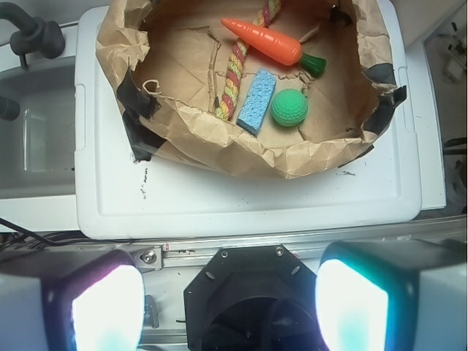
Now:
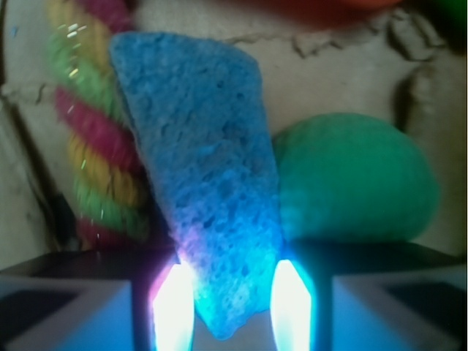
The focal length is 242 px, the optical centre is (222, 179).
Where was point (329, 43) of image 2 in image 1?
[286, 77]
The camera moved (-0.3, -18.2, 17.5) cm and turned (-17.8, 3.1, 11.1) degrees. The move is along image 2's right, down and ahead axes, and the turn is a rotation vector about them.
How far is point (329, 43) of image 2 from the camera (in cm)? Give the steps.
In image 1: (286, 77)
Lens distortion: too large to triangulate
Estimated depth ~ 6.3 cm
